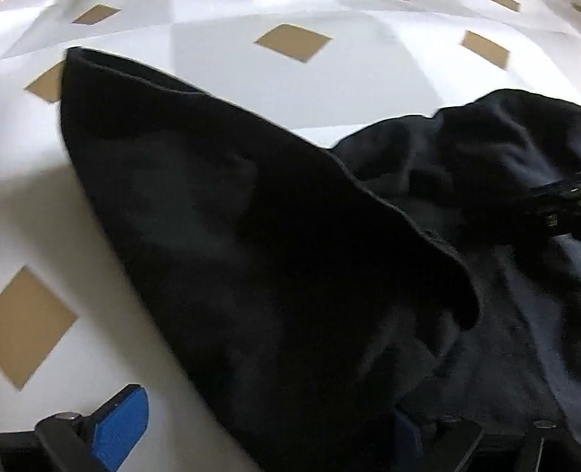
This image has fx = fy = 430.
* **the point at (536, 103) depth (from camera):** 212 millimetres
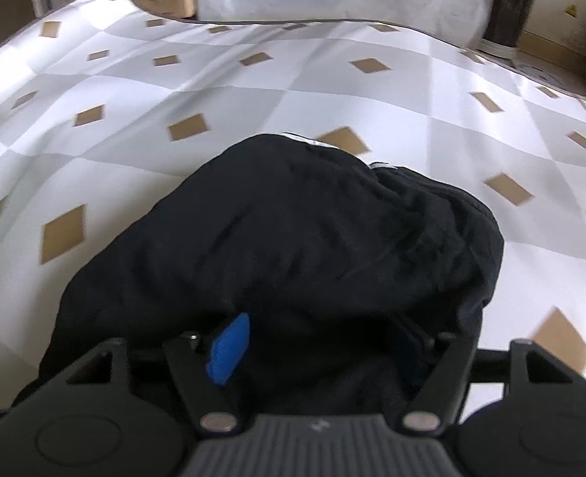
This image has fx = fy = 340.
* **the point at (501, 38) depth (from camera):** 1068 millimetres
